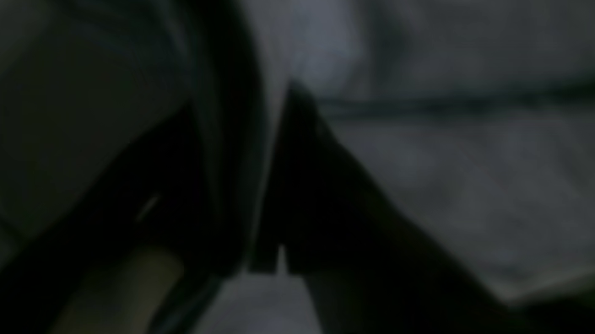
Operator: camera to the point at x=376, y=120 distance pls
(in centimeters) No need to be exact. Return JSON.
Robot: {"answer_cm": 19}
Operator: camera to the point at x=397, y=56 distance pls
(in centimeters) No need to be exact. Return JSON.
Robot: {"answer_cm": 18}
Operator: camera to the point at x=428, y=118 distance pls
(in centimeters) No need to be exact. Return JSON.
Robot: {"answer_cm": 20}
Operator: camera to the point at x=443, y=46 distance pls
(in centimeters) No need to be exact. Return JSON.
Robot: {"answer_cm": 19}
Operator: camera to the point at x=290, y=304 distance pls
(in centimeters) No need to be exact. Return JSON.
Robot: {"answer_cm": 18}
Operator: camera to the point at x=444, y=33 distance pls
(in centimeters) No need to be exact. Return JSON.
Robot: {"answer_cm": 19}
